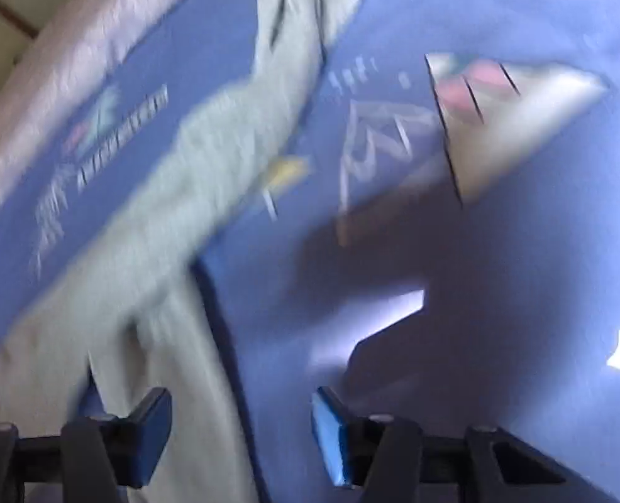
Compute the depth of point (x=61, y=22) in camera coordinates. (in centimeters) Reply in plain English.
Approximately 104.3 centimeters.

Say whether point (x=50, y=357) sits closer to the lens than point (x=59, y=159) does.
Yes

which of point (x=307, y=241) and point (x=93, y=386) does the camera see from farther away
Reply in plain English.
Point (x=93, y=386), by depth.

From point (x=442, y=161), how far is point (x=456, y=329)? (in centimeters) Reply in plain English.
7.1 centimeters

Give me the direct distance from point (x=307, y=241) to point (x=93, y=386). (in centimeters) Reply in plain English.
Approximately 16.8 centimeters.

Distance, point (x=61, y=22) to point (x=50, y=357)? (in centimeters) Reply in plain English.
Estimated: 113.0 centimeters.

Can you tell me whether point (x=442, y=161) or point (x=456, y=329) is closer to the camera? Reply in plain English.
Point (x=456, y=329) sits closer.

